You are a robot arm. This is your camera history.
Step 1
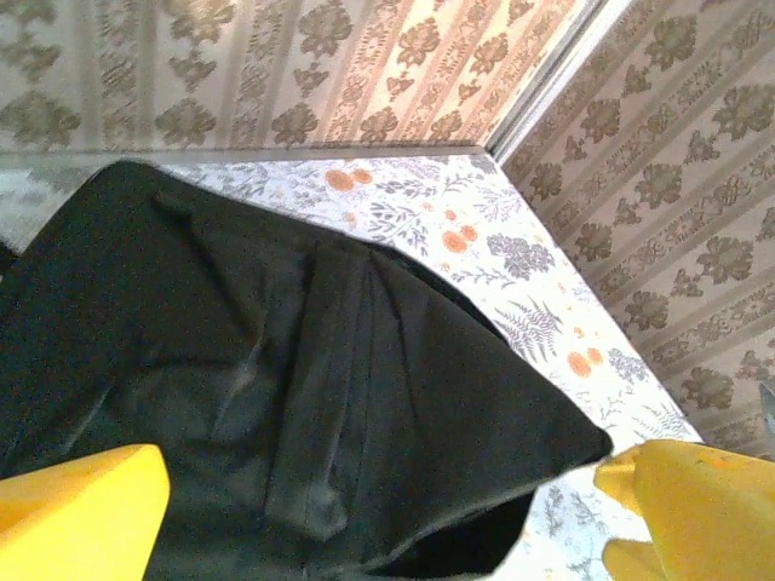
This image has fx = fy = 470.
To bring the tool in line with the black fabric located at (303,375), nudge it left.
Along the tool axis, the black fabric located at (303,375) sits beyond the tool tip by 181 mm.
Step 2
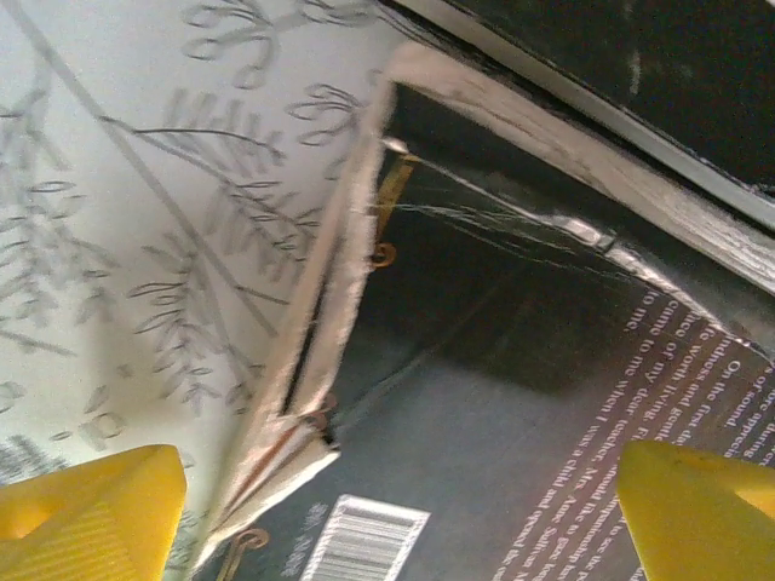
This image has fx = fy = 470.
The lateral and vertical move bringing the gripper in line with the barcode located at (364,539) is 9 mm to the left and 32 mm down.
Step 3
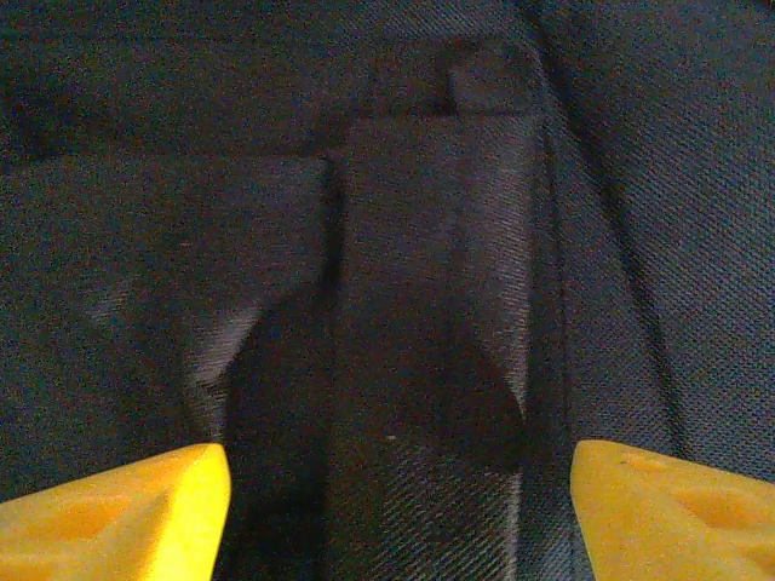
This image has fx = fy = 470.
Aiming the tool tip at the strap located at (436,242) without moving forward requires 7 mm to the right and 38 mm up.
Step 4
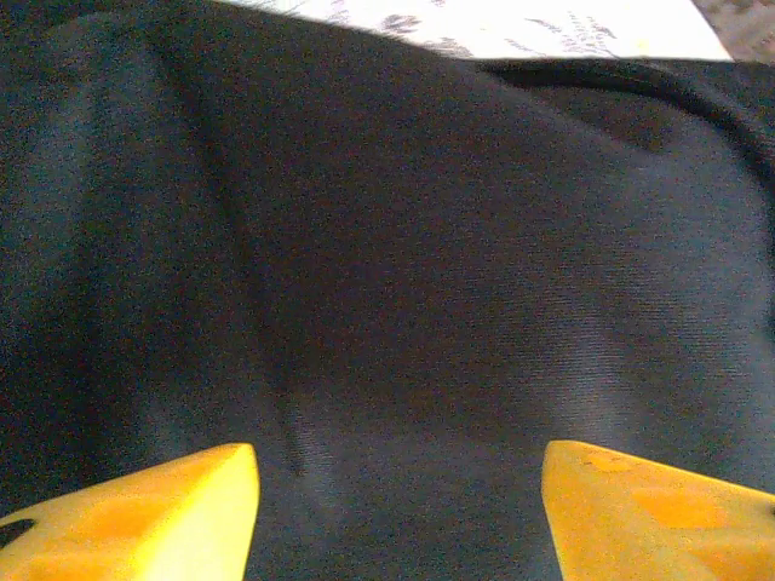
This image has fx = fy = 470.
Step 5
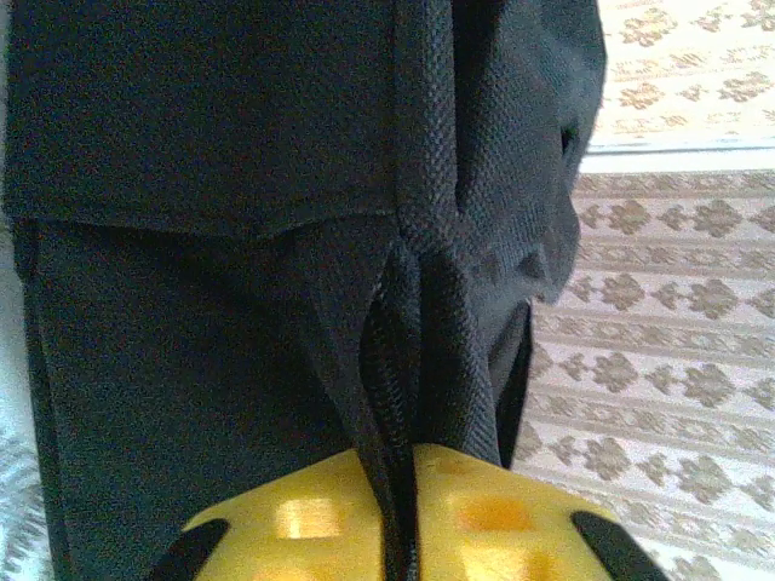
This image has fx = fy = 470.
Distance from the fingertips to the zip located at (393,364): 27 mm.
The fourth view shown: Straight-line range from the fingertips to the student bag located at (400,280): 69 mm.
